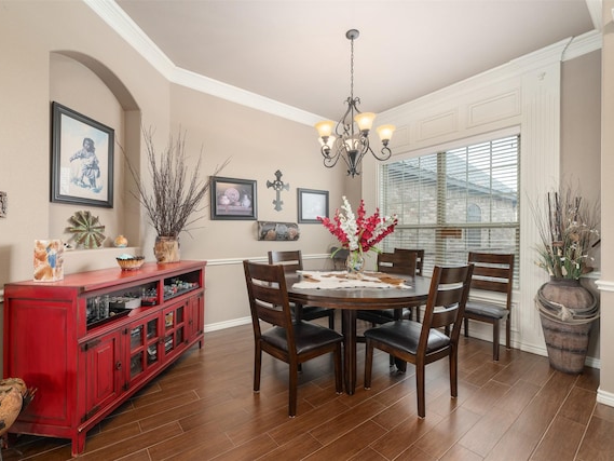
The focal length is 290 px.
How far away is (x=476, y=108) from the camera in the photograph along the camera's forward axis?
354cm

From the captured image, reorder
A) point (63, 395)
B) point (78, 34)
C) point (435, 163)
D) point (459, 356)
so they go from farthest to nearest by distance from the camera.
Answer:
point (435, 163) → point (459, 356) → point (78, 34) → point (63, 395)

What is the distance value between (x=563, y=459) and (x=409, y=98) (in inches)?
153

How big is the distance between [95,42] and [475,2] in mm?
3020

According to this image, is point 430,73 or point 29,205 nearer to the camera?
point 29,205

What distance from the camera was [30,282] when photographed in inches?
61.7

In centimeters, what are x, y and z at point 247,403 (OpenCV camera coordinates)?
(-43, 123, 204)

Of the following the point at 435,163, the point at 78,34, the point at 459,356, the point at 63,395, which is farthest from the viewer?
the point at 435,163

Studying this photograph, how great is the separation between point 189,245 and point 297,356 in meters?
2.06

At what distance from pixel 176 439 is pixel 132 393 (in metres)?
0.51

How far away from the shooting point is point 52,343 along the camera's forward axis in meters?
1.50

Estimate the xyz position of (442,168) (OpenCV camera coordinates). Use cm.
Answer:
(179, -82, 391)

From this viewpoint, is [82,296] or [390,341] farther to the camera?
[390,341]

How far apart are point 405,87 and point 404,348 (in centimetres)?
319

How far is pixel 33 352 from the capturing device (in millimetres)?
1515

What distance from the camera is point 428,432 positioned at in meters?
1.79

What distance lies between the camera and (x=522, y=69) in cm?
317

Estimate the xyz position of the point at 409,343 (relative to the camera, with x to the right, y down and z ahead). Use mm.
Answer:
(700, 779, 2017)

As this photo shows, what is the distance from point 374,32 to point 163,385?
353 cm

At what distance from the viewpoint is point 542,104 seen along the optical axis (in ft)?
10.0

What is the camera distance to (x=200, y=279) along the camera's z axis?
9.65 ft

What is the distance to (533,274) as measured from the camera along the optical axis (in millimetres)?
3096

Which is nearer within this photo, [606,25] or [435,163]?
[606,25]
